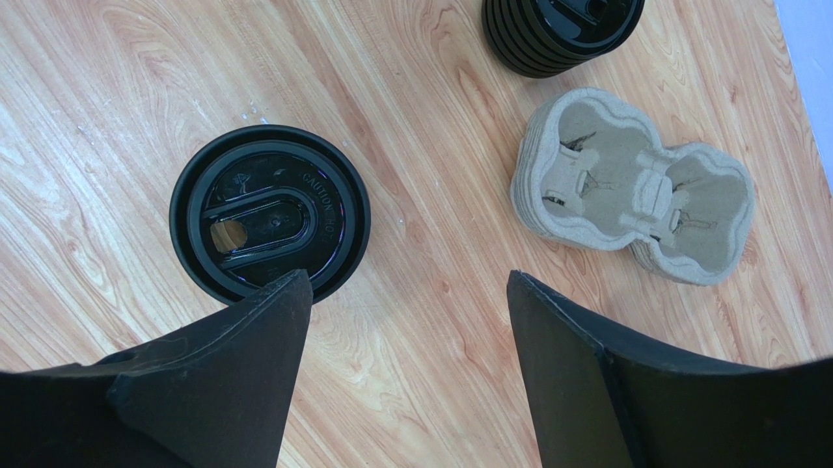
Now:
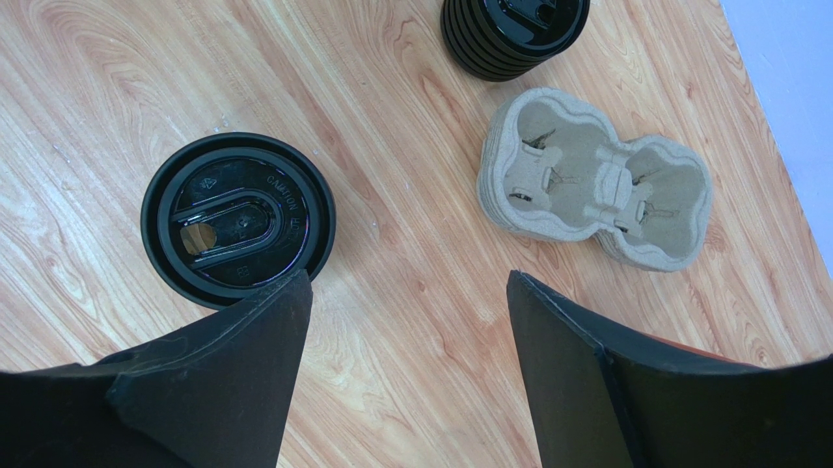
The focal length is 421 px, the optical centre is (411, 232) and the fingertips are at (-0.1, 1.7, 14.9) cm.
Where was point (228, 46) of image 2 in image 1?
[259, 28]
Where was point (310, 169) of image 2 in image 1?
[347, 168]
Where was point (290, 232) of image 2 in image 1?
[324, 233]
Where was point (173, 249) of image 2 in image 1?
[202, 246]
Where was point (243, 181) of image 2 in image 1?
[278, 177]
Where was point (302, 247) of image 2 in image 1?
[336, 250]
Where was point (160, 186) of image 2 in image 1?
[190, 179]
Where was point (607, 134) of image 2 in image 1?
[651, 139]
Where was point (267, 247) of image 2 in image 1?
[300, 249]
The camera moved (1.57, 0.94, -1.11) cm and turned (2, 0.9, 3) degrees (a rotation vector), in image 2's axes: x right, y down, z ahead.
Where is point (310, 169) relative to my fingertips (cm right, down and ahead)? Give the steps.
Match in image 1: (347, 168)
Lens distortion: small
Without the rotation = (347, 168) rotated by (-2, -0.9, -3) degrees = (338, 186)
Disparity in x = 338 - 310 = 28 px
Pixels from centre = 338 - 411 = -73 px
Depth = (focal length * move right - pixels from centre * move ahead) / disparity = (421 * 1.57 - (-73) * (-1.11)) / 28 = (660.97 - 81.03) / 28 = 579.94 / 28 = 20.7 cm
Right of the camera = (x - centre x) * depth / focal length = (310 - 411) * 20.7 / 421 = -5.0 cm
Down from the camera = (y - centre y) * depth / focal length = (169 - 232) * 20.7 / 421 = -3.1 cm
Offset = (right, down, depth) - fingertips = (-5.0, -3.1, 20.7) - (-0.1, 1.7, 14.9) = (-4.9, -4.8, 5.8) cm
Between the fingers? no
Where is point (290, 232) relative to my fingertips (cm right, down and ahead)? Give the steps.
Match in image 1: (324, 233)
Lens distortion: small
Without the rotation = (324, 233) rotated by (-2, -0.9, -3) degrees = (318, 252)
Disparity in x = 318 - 290 = 28 px
Pixels from centre = 318 - 411 = -93 px
Depth = (focal length * move right - pixels from centre * move ahead) / disparity = (421 * 1.57 - (-93) * (-1.11)) / 28 = (660.97 - 103.23) / 28 = 557.74 / 28 = 19.9 cm
Right of the camera = (x - centre x) * depth / focal length = (290 - 411) * 19.9 / 421 = -5.7 cm
Down from the camera = (y - centre y) * depth / focal length = (232 - 232) * 19.9 / 421 = 0.0 cm
Offset = (right, down, depth) - fingertips = (-5.7, 0.0, 19.9) - (-0.1, 1.7, 14.9) = (-5.6, -1.7, 5.0) cm
Between the fingers? no
